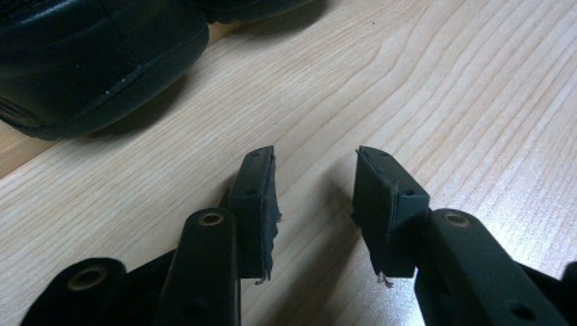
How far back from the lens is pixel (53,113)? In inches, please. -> 3.6 inches
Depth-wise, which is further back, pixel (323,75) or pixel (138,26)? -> pixel (323,75)
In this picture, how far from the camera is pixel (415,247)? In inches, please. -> 2.9 inches
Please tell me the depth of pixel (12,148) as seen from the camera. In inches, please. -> 4.5 inches
